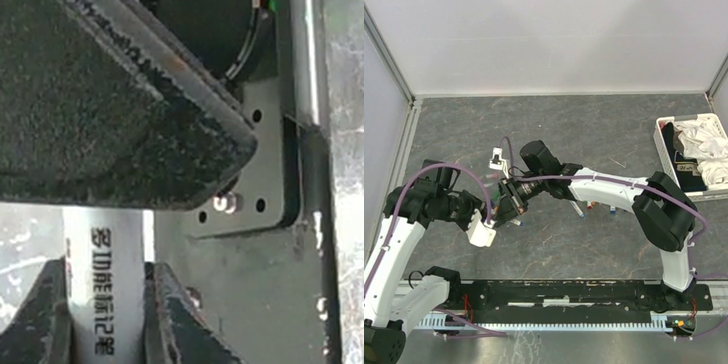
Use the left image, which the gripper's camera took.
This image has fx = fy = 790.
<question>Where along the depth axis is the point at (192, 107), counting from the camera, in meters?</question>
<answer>around 0.098 m</answer>
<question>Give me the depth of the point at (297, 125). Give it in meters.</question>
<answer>around 0.343 m</answer>
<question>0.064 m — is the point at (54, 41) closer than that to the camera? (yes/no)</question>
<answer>no</answer>
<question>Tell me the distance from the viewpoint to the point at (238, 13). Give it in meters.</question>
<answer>around 0.344 m</answer>
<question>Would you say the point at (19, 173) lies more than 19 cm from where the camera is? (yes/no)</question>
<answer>no</answer>
